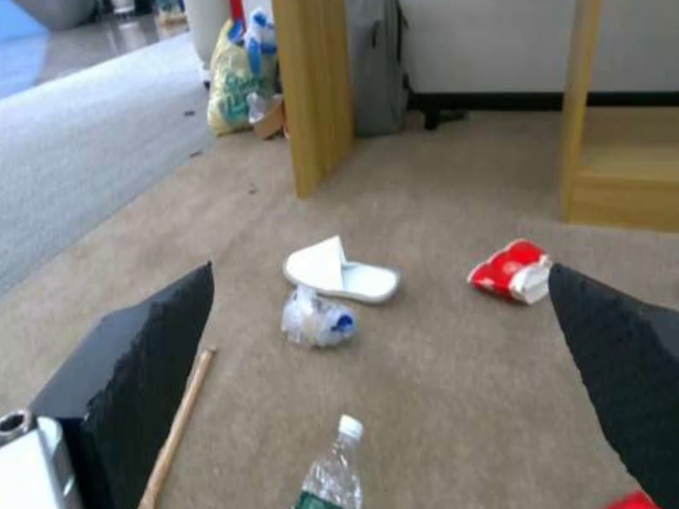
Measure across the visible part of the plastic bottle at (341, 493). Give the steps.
True size ≈ 8.0 cm
Edges: (308, 476), (361, 503)
Apparent size = √((361 - 308)² + (503 - 476)²) = 59 px
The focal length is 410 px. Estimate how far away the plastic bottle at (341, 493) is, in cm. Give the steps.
Depth = focal length · true size / apparent size = 410 · 8.0 / 59 = 55.6 cm
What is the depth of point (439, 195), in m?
1.091
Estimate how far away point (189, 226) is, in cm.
114.8
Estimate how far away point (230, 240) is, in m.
1.059
